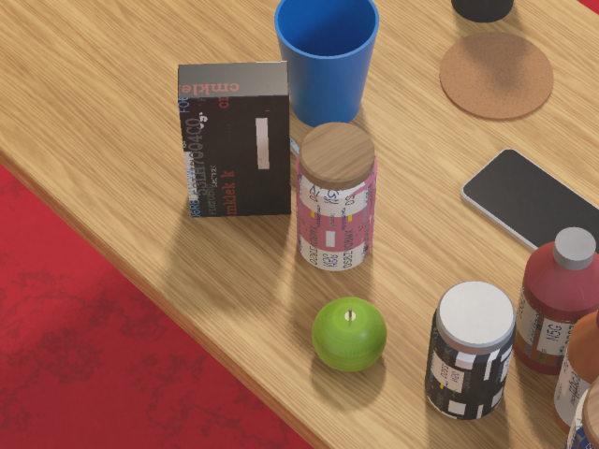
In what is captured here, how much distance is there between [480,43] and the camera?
55.58 inches

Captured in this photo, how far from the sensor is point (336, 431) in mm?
1186

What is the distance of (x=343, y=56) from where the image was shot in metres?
1.262

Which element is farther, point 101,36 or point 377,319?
point 101,36

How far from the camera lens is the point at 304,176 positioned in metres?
1.188

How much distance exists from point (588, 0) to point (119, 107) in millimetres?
1178

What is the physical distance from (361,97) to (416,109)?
54 mm

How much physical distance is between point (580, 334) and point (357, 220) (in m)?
0.210

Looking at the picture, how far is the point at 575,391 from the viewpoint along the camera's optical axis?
44.51 inches

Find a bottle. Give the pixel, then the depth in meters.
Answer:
[555, 298], 1.132 meters

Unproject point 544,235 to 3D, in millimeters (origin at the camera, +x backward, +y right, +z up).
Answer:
(-1282, 208, -9)

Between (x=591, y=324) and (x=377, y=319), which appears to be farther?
(x=377, y=319)

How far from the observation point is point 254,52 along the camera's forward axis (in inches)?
55.61

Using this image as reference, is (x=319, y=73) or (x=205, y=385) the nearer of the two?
(x=319, y=73)

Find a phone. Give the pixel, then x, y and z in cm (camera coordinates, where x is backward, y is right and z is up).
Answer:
[528, 200], at (-130.3, 19.7, 2.1)

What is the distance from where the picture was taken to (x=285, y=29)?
1.319 m

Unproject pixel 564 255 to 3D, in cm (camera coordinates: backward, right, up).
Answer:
(-111.0, 19.5, -2.3)

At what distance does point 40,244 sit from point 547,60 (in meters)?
0.929

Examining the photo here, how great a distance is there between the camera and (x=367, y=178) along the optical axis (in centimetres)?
118.3
